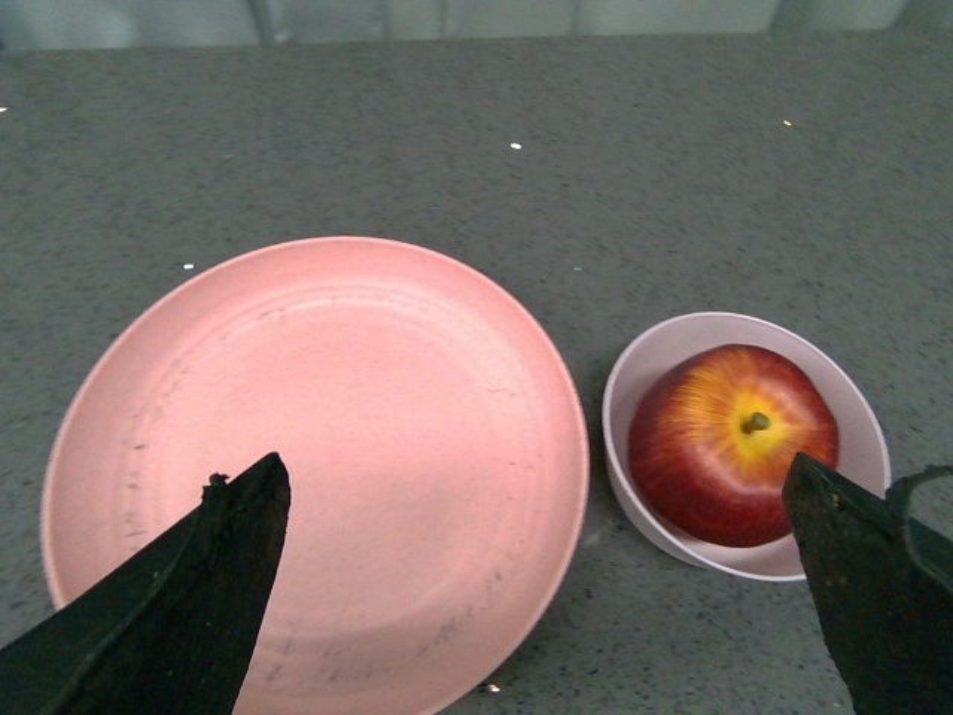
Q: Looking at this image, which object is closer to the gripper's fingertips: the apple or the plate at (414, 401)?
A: The apple.
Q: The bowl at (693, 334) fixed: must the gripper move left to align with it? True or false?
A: False.
